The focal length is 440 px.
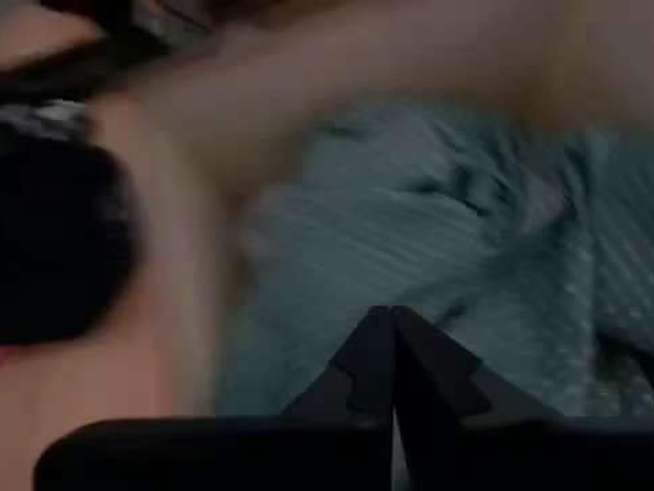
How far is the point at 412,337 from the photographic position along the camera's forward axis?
0.084m

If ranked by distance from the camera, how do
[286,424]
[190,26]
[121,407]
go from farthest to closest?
[190,26]
[121,407]
[286,424]

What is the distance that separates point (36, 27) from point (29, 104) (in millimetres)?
158

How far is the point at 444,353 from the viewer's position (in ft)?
0.248

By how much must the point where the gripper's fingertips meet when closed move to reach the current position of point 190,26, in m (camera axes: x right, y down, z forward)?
(-0.168, -0.262, 0.388)

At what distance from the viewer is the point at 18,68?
0.521 m

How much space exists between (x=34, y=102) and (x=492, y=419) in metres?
0.576

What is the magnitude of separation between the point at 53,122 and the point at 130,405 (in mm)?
298

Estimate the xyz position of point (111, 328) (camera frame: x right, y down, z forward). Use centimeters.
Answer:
(-20.0, 7.7, 41.9)

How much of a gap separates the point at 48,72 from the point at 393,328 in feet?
1.928

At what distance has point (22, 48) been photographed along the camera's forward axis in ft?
1.829

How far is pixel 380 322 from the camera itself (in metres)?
0.093

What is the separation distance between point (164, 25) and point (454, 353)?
543 mm

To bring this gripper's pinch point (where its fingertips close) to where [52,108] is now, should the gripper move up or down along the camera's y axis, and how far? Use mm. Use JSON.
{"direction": "up", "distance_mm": 165}

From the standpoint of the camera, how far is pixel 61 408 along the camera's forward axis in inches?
15.77

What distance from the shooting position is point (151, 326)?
16.18 inches

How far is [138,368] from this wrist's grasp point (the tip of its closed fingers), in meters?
0.356

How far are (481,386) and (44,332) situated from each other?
0.443m

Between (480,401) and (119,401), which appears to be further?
(119,401)

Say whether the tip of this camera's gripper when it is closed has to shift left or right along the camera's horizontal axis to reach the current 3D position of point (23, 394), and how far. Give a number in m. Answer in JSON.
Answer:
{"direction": "left", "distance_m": 0.292}

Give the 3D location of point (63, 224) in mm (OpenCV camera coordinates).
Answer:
(-232, -19, 398)

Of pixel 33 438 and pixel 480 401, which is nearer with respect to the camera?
pixel 480 401

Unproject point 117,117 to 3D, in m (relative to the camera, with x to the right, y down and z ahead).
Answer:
(-0.235, -0.144, 0.508)

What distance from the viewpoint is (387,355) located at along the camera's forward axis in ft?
0.250

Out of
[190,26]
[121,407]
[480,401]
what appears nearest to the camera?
[480,401]

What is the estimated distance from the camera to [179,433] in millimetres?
35

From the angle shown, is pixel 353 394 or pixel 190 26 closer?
pixel 353 394
